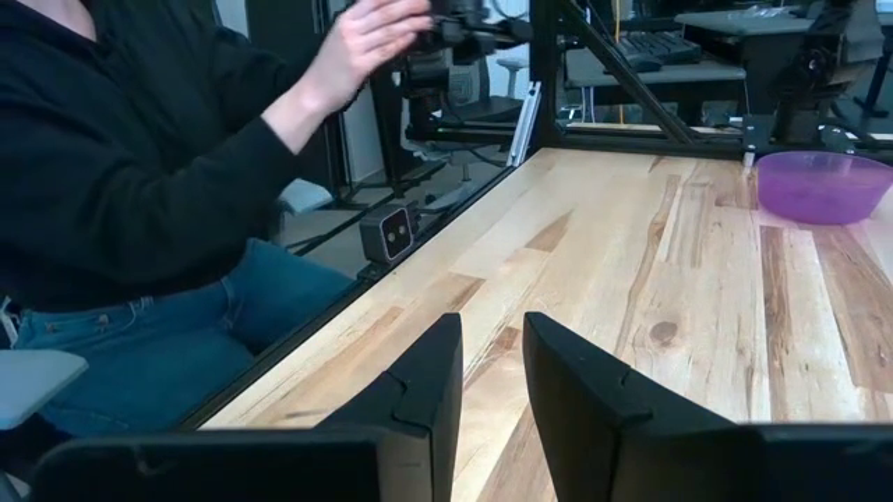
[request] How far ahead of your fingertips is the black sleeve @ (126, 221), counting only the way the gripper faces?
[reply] 0.304 m
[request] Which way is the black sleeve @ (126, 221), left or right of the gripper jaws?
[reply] left
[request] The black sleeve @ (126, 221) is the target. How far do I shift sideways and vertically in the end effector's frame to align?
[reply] left: 0.311 m, down: 0.063 m
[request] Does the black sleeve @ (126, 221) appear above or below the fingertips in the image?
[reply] above
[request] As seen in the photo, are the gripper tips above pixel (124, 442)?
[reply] yes
